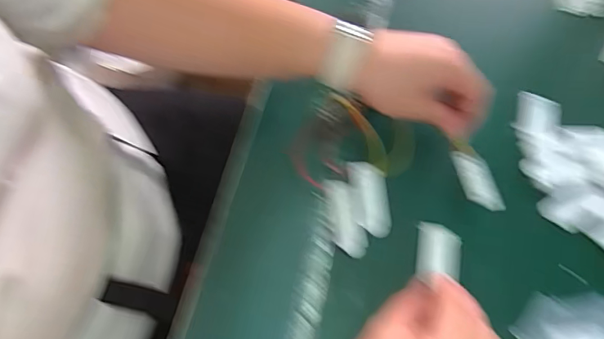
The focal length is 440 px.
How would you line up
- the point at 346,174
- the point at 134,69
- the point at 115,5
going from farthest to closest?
the point at 134,69 → the point at 346,174 → the point at 115,5

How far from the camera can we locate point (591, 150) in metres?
0.427

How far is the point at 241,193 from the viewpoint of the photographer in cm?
39.6

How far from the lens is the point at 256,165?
1.333ft

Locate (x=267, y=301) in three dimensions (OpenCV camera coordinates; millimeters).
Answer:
(-28, 106, 365)

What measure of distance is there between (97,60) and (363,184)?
0.510 meters

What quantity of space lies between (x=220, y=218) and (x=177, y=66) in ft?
0.456

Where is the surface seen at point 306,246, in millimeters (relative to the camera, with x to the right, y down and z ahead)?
(4, 65, 377)

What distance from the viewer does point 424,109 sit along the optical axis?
0.368 metres

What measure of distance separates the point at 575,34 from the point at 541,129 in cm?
17.5

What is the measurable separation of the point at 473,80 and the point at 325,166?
0.481 feet

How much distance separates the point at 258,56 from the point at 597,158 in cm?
33.8

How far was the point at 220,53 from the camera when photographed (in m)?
0.370

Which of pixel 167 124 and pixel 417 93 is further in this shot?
pixel 167 124

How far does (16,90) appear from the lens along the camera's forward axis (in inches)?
10.00

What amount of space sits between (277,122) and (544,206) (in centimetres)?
26.4

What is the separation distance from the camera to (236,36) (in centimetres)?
35.9

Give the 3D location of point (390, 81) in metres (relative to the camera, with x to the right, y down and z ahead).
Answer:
(0.072, -0.072, 0.354)

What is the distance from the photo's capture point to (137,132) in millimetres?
486

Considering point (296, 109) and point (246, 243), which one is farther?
point (296, 109)

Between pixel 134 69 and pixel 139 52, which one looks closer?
pixel 139 52

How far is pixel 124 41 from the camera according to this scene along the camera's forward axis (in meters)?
0.366

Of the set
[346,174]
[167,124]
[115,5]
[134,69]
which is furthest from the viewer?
[134,69]
